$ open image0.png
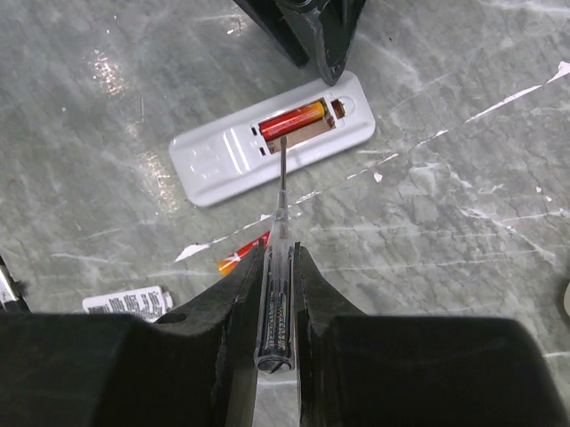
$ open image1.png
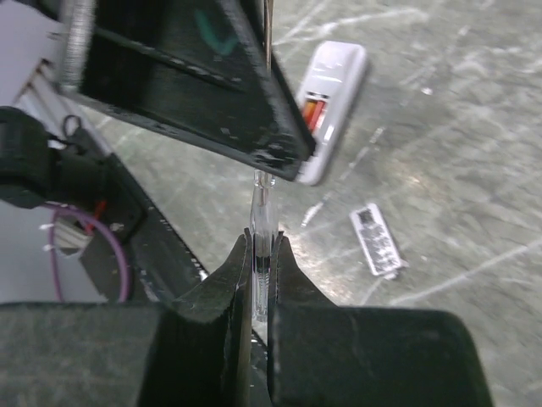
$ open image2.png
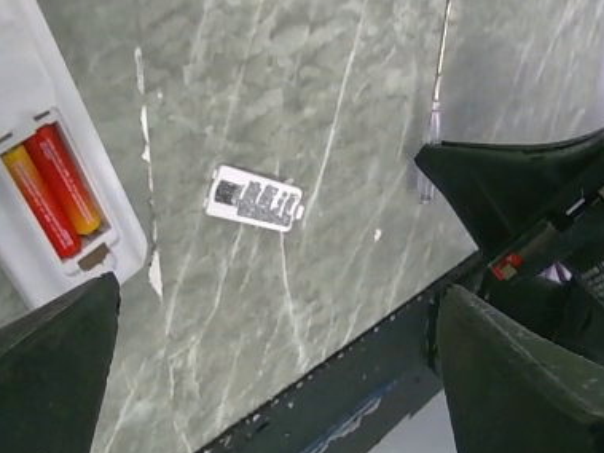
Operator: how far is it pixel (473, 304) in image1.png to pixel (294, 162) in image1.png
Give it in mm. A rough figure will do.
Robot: 194
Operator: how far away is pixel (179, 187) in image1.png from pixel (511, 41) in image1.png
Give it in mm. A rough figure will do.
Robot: 333
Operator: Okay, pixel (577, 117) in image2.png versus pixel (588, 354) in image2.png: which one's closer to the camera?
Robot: pixel (588, 354) in image2.png
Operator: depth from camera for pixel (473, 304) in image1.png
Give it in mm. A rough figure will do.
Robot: 233
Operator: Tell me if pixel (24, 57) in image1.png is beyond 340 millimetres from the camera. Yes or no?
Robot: Yes
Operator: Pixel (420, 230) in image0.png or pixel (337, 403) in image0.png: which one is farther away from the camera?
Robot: pixel (420, 230) in image0.png
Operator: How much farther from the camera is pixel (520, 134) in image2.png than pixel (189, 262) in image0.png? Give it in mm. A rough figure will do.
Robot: 315
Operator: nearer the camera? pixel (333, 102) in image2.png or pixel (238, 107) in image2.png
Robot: pixel (238, 107) in image2.png
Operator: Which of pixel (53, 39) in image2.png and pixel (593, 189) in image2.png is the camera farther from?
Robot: pixel (593, 189) in image2.png
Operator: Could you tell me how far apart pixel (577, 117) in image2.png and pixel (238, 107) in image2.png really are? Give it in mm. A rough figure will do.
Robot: 505
